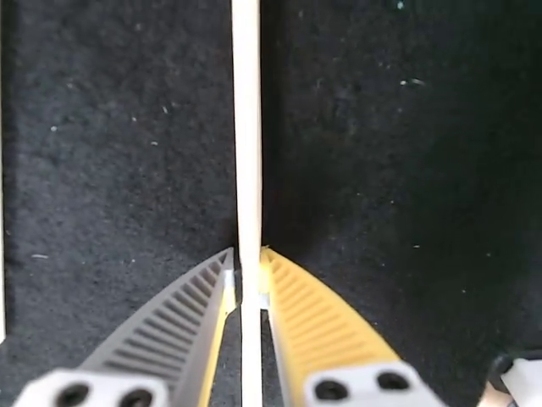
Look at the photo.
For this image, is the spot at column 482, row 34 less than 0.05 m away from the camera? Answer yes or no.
No.
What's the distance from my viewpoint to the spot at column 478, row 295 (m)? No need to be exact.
Around 0.12 m.
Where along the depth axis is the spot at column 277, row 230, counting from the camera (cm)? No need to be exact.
Around 11 cm.
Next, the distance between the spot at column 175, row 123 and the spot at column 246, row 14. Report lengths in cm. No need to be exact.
Around 3 cm.
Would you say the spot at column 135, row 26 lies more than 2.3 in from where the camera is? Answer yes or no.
Yes.
